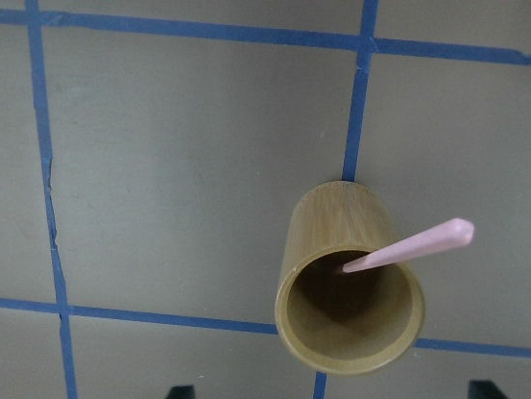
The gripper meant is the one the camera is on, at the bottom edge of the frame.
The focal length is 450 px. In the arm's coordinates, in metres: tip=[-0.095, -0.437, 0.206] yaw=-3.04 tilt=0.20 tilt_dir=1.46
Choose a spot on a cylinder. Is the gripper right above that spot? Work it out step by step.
Cylinder: at (346, 324)
Spot straight below the gripper: (322, 225)
Error right in the picture ≈ 0.015 m
Error up in the picture ≈ -0.043 m
Picture right, in the arm's axes = (cos(yaw), sin(yaw)) = (cos(-3.04), sin(-3.04)) = (-0.995, -0.101)
Picture up, in the arm's axes = (-sin(yaw), cos(yaw)) = (0.101, -0.995)
Move = error right × picture right + error up × picture up = 0.015 × (-0.995, -0.101) + (-0.043) × (0.101, -0.995) = (-0.019, 0.041) m
New position = tip + move = (-0.095, -0.437) + (-0.019, 0.041) = (-0.114, -0.396) m
Distance to move = √((-0.019)² + 0.041²) = 0.045 m
Lined up (within 0.02 m)? 0.045 ≥ 0.02, so no
